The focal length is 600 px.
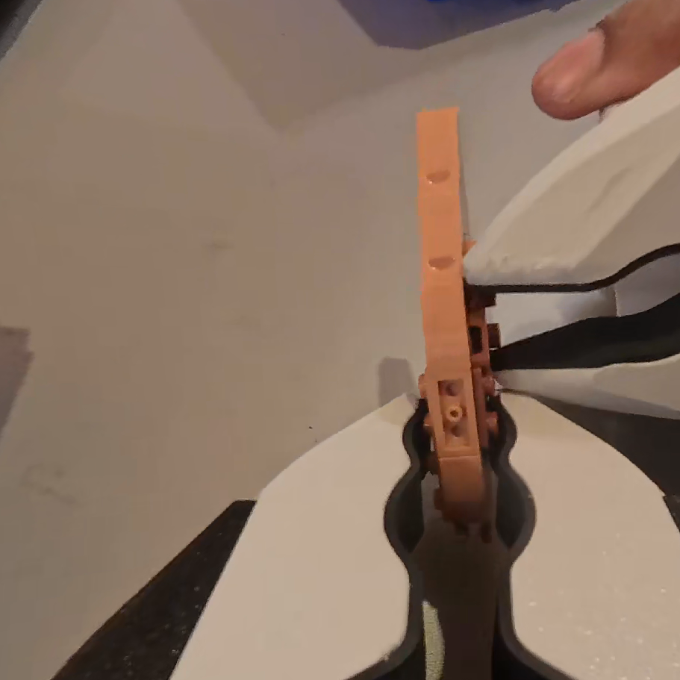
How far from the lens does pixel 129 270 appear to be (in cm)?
20.4

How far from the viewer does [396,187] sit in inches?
8.62

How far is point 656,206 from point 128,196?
17.3cm

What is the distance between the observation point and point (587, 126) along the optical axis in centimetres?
23.3

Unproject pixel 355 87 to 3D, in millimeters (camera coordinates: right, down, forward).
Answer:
(11, -89, 246)

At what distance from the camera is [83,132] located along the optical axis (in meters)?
0.236

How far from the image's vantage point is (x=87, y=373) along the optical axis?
0.608 feet

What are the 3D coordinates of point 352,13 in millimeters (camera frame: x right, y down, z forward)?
(11, -125, 270)

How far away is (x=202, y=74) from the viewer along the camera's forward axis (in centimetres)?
25.1

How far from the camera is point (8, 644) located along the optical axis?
147mm

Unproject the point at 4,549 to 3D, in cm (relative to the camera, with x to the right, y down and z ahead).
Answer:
(-7.8, 5.3, 15.9)

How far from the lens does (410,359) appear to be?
0.596 ft

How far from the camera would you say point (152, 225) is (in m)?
0.214
